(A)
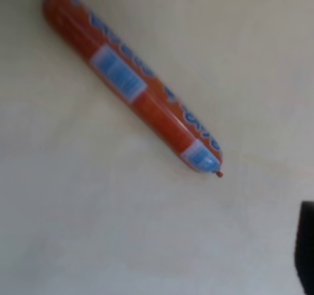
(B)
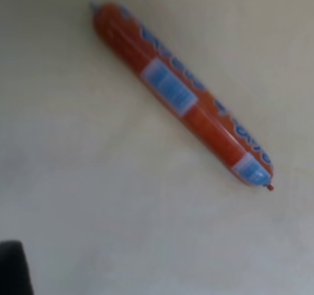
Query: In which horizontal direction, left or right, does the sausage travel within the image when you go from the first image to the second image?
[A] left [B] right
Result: [B]
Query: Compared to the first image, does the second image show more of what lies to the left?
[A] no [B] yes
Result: [B]
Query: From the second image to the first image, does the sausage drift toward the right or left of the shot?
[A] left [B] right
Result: [A]
